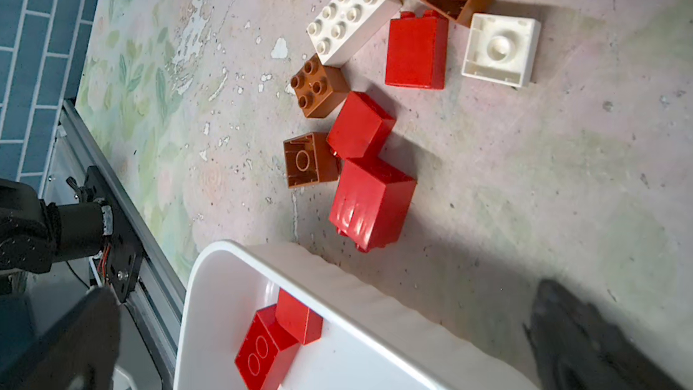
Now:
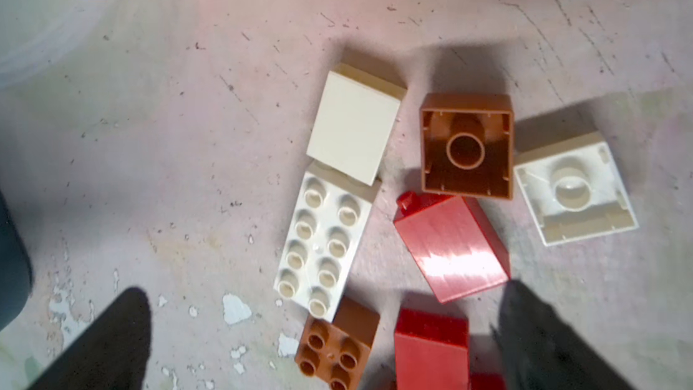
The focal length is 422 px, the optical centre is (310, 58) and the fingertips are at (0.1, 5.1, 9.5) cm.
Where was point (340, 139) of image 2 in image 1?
out of view
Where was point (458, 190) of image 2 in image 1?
[434, 4]
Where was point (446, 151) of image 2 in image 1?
out of view
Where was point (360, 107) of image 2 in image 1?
out of view
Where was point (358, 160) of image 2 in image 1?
out of view
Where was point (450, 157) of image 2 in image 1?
out of view
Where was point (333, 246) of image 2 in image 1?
[351, 15]
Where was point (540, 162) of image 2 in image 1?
[493, 22]
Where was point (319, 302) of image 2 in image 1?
[323, 47]
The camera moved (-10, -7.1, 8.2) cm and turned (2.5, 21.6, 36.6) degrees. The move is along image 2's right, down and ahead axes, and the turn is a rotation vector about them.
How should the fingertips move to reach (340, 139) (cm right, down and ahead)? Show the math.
Same point in image 1: out of view, so can't triangulate
Depth ~ 18.3 cm
Right of the camera ~ 1.3 cm
Down from the camera ~ 3.3 cm
From the fingertips = (right, down, depth) - fingertips = (1.3, 3.3, 18.3) - (0.1, 5.1, 9.5) = (1.2, -1.8, 8.8) cm
Is that point where the fingertips would close? no
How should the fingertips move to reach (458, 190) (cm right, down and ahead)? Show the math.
Same point in image 1: (434, 4)
Lens distortion: small
Corrected for the turn = (434, 4) rotated by (-2.5, -21.6, -36.6) degrees = (232, 10)
Parallax in x = 232 - 458 = -226 px
Pixels from centre = 232 - 310 = -78 px
Depth = (focal length * move right - pixels from centre * move ahead) / parallax = (422 * (-10) - (-78) * 8.2) / (-226) = (-4220 - (-639.6)) / (-226) = -3580.4 / (-226) = 15.8 cm
Right of the camera ~ 5.5 cm
Down from the camera ~ 4.6 cm
From the fingertips = (right, down, depth) - fingertips = (5.5, 4.6, 15.8) - (0.1, 5.1, 9.5) = (5.4, -0.5, 6.3) cm
Is that point where the fingertips would close? no
